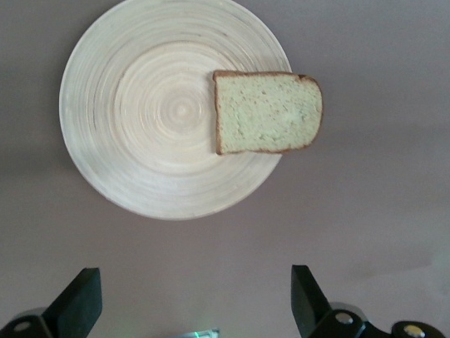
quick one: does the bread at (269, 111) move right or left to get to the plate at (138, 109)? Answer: left
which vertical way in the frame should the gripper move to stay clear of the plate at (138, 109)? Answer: down
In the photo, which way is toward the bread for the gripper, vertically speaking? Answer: up
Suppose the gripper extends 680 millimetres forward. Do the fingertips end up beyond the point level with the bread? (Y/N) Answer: Y
